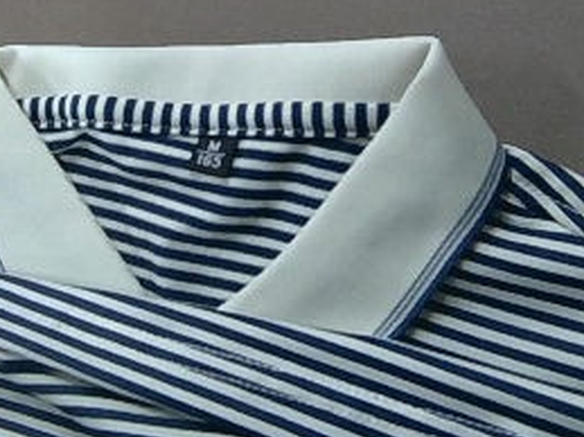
Need depth of the small neck label at column 208, row 158 from the camera. In cm, please.
33.1
Give the depth of the point at column 580, row 316 relative to the camera. In cm, please.
29.9
Find the real distance, not the image one, between the small neck label at column 208, row 158 and the point at column 472, row 66. In cm, please.
8.7
How far away from the viewer does the point at column 330, row 311 sit? In cm, please.
31.9
From the camera, how far is the point at column 472, row 66? In cm, please.
31.8
